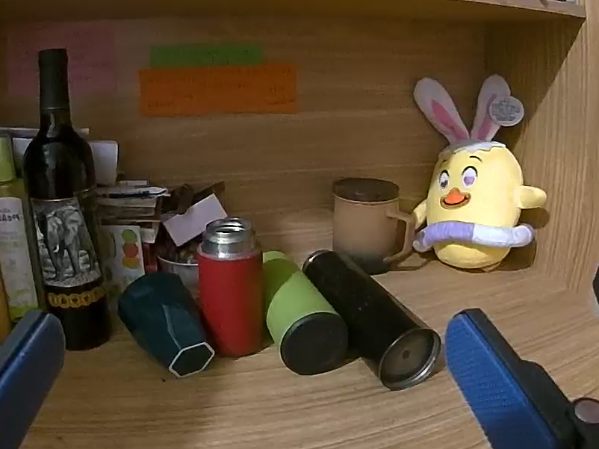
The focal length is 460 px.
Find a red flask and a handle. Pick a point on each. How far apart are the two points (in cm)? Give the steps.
Red flask: pixel (228, 258), depth ≈ 40.5 cm
Handle: pixel (394, 214), depth ≈ 57.7 cm
Difference across the image ≈ 20.7 cm
Depth difference = 57.7 − 40.5 = 17.2 cm
Total distance = √(difference across the image² + depth difference²) = √(20.7² + 17.2²) = 26.9 cm
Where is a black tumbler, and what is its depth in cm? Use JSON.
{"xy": [390, 338], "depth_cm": 35.8}
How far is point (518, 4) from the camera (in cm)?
41.6
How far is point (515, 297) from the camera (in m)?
0.510
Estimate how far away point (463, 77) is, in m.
0.662
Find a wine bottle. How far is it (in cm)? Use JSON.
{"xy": [58, 160], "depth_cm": 39.4}
